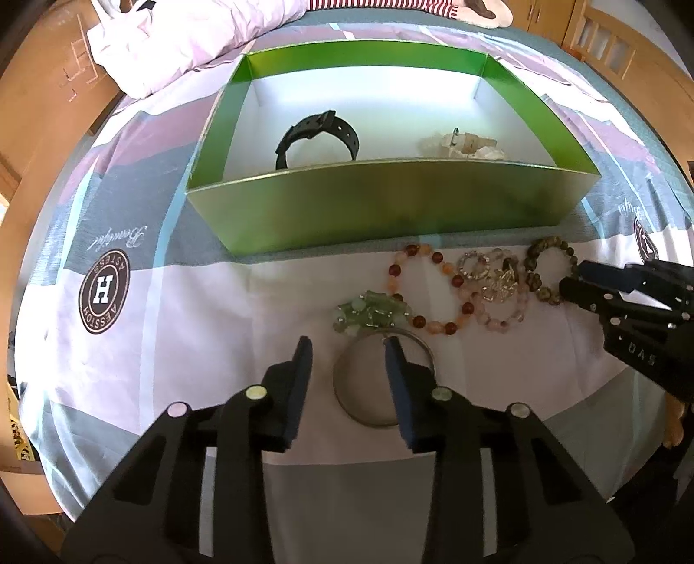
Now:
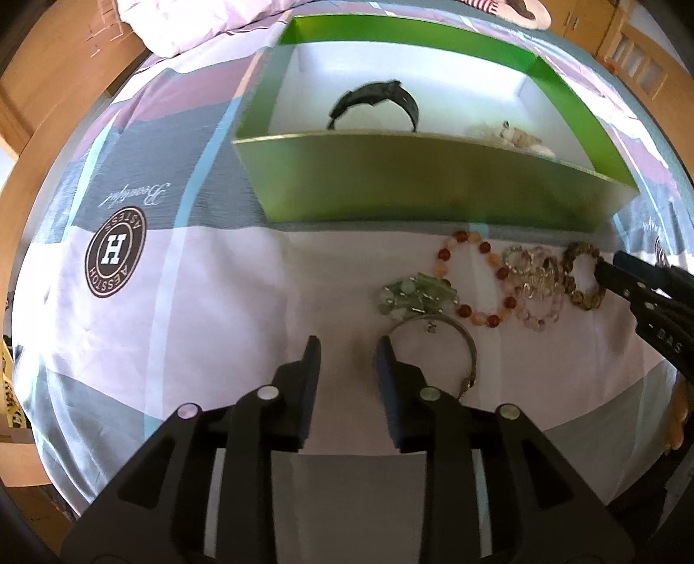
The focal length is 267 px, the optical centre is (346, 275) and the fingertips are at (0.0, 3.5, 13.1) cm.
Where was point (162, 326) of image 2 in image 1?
[149, 356]
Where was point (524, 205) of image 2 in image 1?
[478, 210]
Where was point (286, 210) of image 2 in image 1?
[245, 245]
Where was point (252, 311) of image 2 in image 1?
[223, 338]
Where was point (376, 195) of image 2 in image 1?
[325, 222]
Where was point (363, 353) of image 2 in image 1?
[323, 370]
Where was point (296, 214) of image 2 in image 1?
[254, 247]
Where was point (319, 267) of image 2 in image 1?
[278, 295]
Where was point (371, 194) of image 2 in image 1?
[320, 222]
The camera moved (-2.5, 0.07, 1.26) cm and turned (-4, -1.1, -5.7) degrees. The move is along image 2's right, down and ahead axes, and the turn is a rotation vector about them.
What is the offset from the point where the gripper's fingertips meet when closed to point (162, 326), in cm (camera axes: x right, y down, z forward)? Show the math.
Same point in image 1: (149, 356)
Lens distortion: too large to triangulate
Estimated depth: about 14.4 cm
Right of the camera: about -12.2 cm
Down from the camera: about 3.4 cm
From the fingertips = (right, down, depth) - fingertips = (-12.2, 3.4, 14.4) - (0.0, 3.5, 13.1) = (-12.2, -0.1, 1.3) cm
If I closed now, would that point be between the fingertips? no
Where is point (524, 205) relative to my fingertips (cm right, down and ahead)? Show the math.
Same point in image 1: (478, 210)
Lens distortion: too large to triangulate
Estimated depth: about 14.2 cm
Right of the camera: about 11.6 cm
Down from the camera: about -4.6 cm
From the fingertips = (right, down, depth) - fingertips = (11.6, -4.6, 14.2) - (0.0, 3.5, 13.1) = (11.6, -8.1, 1.1) cm
If I closed now, would that point be between the fingertips? no
